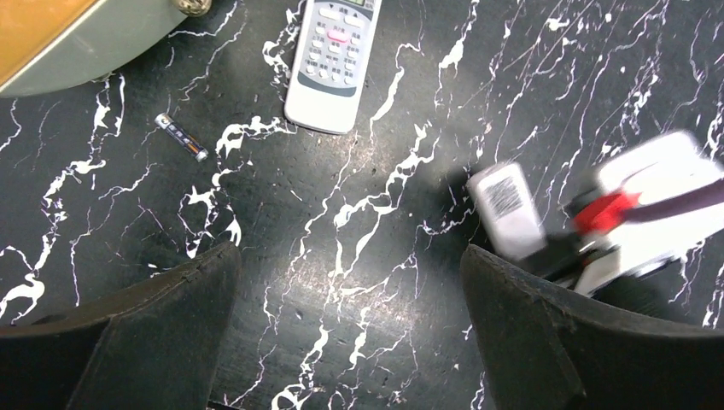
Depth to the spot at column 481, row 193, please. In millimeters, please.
295 mm
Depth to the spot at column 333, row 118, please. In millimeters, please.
280 mm
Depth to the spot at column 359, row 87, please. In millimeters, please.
283 mm
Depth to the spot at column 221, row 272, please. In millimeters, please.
132 mm
